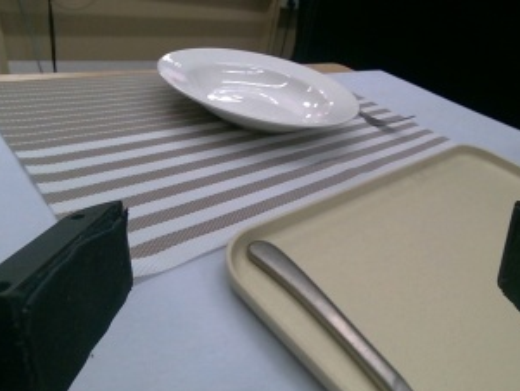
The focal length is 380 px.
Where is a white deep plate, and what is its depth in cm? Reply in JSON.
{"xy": [268, 94], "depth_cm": 45.0}
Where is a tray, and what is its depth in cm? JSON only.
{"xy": [394, 243], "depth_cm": 26.7}
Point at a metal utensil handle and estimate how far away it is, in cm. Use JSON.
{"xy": [268, 256], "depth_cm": 21.8}
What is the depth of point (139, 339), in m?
0.168
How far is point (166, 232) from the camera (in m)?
0.229
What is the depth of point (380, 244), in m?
0.260
